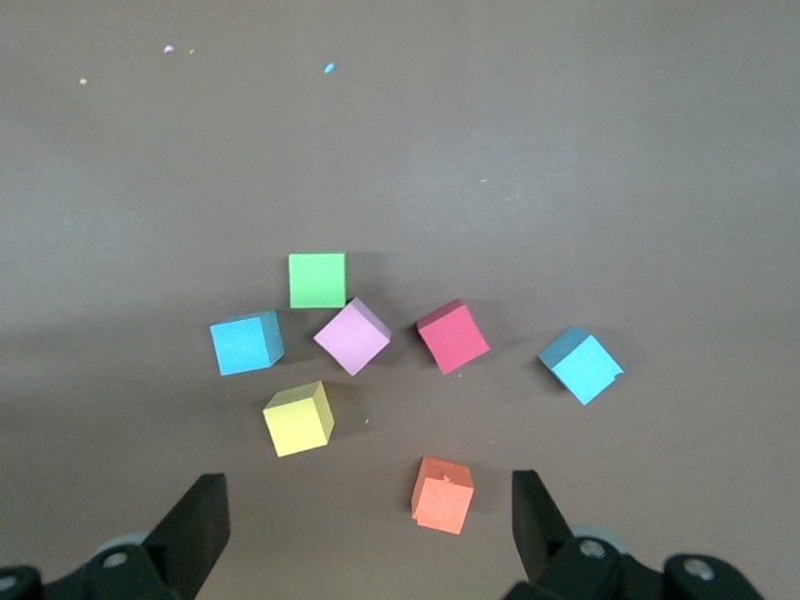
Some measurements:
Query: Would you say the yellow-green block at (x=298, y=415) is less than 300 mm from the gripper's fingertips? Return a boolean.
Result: False
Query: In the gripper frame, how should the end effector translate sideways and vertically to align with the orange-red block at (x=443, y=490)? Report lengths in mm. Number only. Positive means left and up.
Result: -61, -207
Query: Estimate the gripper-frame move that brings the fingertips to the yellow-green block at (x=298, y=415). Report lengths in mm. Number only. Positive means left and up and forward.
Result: 105, -114, 376
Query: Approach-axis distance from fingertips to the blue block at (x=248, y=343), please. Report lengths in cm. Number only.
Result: 37.5
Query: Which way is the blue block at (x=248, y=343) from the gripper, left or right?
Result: left
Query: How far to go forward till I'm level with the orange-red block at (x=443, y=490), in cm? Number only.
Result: 38.1
